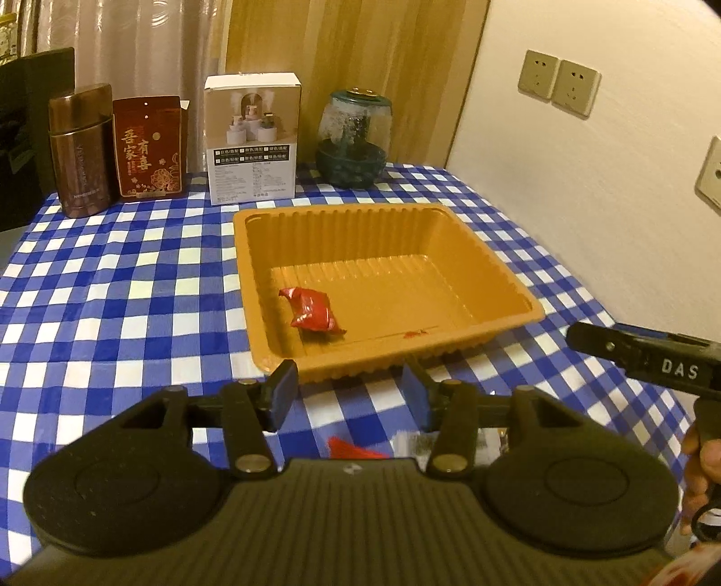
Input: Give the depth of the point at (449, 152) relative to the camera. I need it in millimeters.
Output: 732 millimeters
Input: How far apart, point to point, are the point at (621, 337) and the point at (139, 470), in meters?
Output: 0.213 meters
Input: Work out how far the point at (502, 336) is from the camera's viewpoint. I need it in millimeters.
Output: 353 millimeters
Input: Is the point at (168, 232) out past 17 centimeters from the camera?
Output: yes
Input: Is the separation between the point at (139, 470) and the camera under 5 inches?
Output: yes
